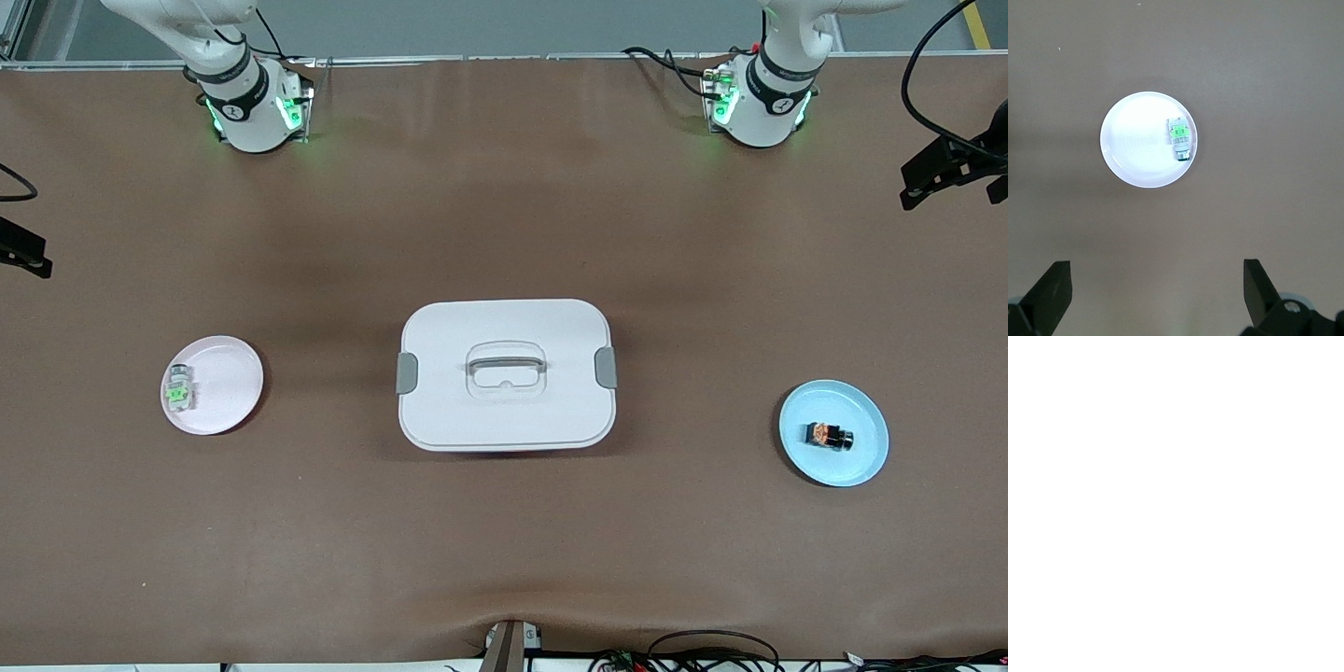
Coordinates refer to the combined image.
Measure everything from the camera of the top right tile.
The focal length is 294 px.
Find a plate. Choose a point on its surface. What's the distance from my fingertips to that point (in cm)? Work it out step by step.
Where the fingertips would meet: at (1157, 265), depth ≈ 16.4 cm
Plate: at (1134, 138), depth ≈ 56.8 cm
Forward = object depth − fingertip depth = 56.8 − 16.4 = 40.4 cm
Right of the fingertips ≈ -7.2 cm
Down from the fingertips ≈ -9.8 cm
Distance = √(forward² + right² + down²) = √(40.4² + (-7.2)² + (-9.8)²) = 42.2 cm
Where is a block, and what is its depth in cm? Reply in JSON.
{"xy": [1180, 137], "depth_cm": 54.3}
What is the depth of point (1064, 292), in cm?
14.1
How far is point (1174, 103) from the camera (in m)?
0.553
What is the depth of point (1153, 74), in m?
0.551
